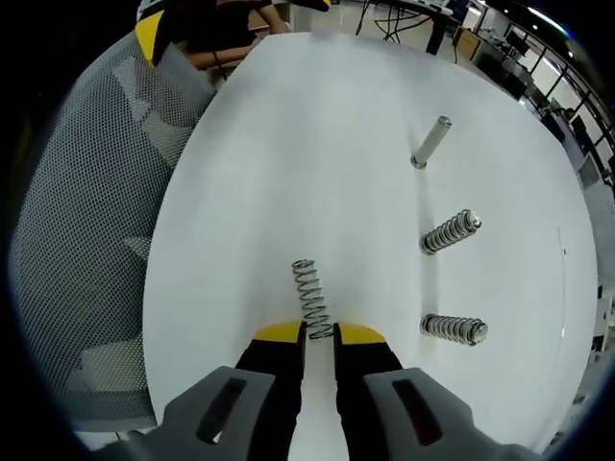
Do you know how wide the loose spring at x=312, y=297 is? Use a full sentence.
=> The loose spring at x=312, y=297 is roughly 1.6 cm across.
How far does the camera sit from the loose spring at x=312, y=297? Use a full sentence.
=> The loose spring at x=312, y=297 appears at a camera distance of 13.4 cm.
